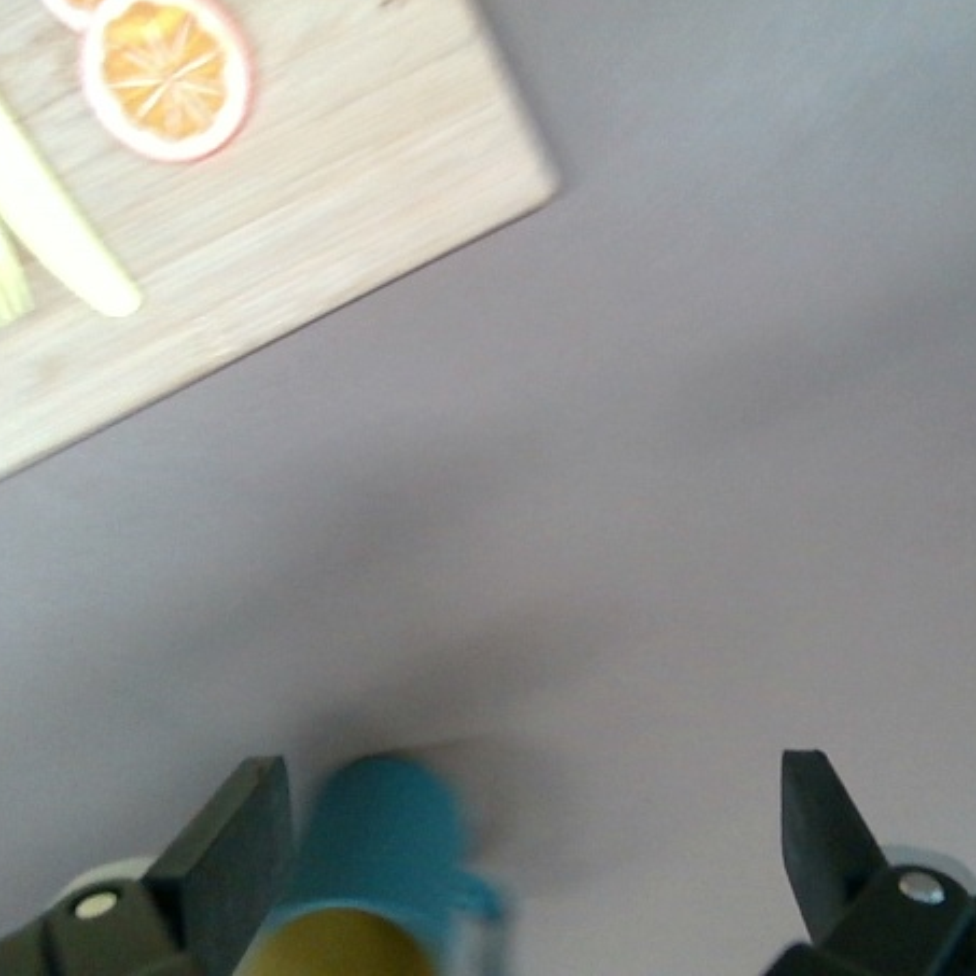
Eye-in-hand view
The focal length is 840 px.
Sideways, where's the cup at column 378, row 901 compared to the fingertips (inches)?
left by 2.5
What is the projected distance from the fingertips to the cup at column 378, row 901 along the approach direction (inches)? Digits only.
4.7
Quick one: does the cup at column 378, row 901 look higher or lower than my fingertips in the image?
lower
